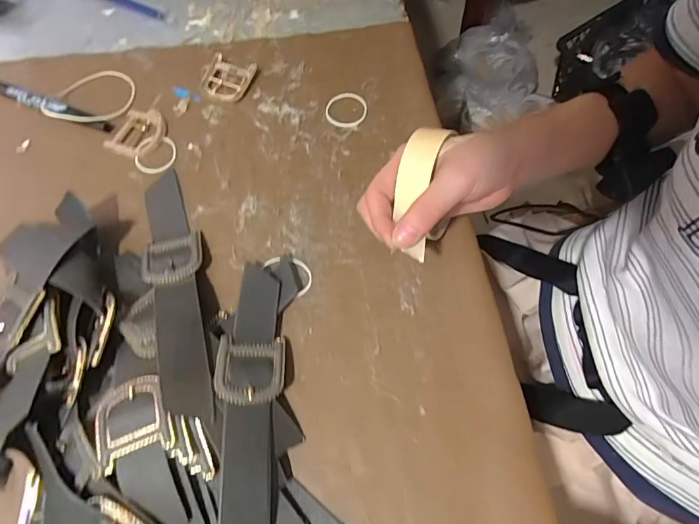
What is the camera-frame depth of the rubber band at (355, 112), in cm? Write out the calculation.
Edges: (324, 110), (367, 110)
True span across the line of sight ~ 4.3 cm
Span in pixels = 367 - 324 = 43 px
Focal length ~ 430 px
Distance from the camera = focal length * true span / span in pixels = 430 * 4.3 / 43 = 43.0 cm
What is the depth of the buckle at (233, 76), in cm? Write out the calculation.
Edges: (204, 71), (251, 85)
True span across the line of sight ~ 5.0 cm
Span in pixels = sqrt((251 - 204)**2 + (85 - 71)**2) = 49 px
Distance from the camera = focal length * true span / span in pixels = 430 * 5.0 / 49 = 43.9 cm
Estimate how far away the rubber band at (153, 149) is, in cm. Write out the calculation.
Edges: (134, 155), (177, 155)
True span across the line of sight ~ 4.0 cm
Span in pixels = 177 - 134 = 43 px
Distance from the camera = focal length * true span / span in pixels = 430 * 4.0 / 43 = 40.0 cm
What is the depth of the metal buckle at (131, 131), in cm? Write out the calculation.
Edges: (158, 110), (120, 155)
True span across the line of sight ~ 5.6 cm
Span in pixels = sqrt((158 - 120)**2 + (155 - 110)**2) = 59 px
Distance from the camera = focal length * true span / span in pixels = 430 * 5.6 / 59 = 40.8 cm
